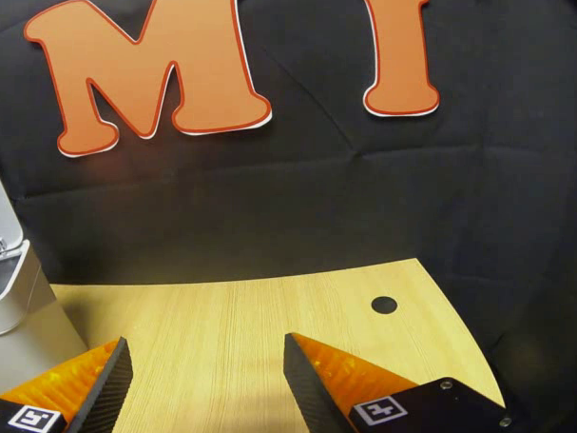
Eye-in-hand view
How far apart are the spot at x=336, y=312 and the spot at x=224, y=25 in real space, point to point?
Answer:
The segment joining the spot at x=336, y=312 and the spot at x=224, y=25 has a length of 570 mm.
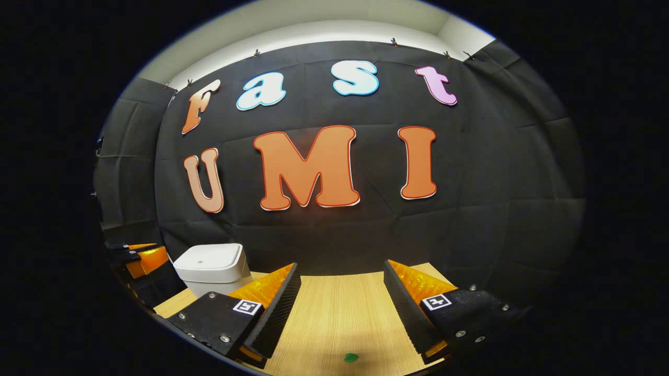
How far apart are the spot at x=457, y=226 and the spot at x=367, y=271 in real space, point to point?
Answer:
The segment joining the spot at x=457, y=226 and the spot at x=367, y=271 has a length of 456 mm.
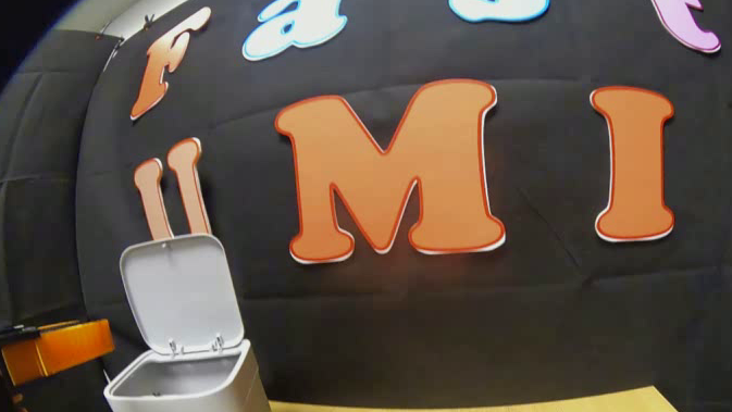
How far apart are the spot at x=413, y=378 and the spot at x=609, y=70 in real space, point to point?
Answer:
The segment joining the spot at x=413, y=378 and the spot at x=609, y=70 has a length of 727 mm.
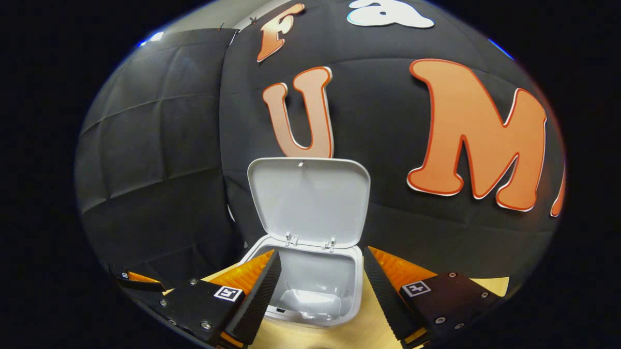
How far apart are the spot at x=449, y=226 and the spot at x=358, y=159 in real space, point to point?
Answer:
The segment joining the spot at x=449, y=226 and the spot at x=358, y=159 has a length of 296 mm.
